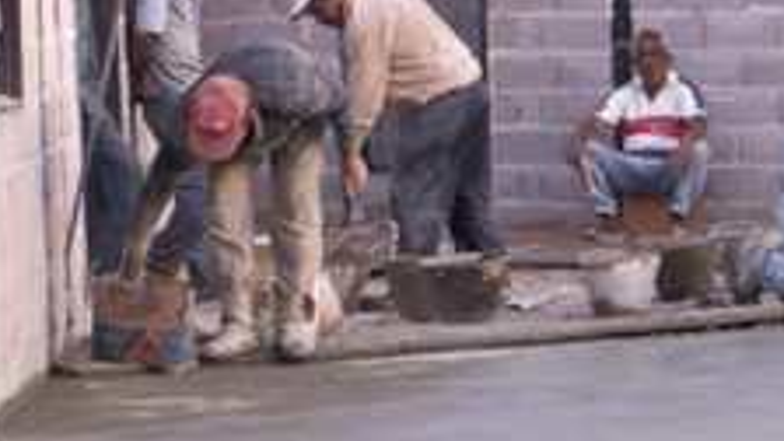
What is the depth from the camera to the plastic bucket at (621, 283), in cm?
1318.8
